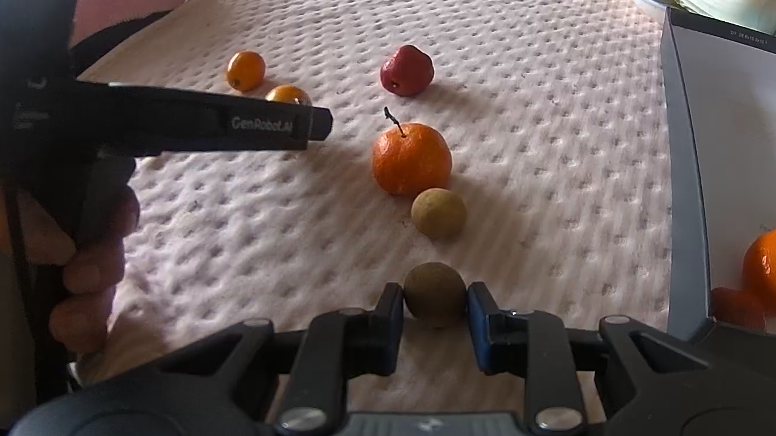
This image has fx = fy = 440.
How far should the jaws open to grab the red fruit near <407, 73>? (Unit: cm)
It's about 3.4 cm across.
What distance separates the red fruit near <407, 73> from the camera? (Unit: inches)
I'd say 11.0 in.
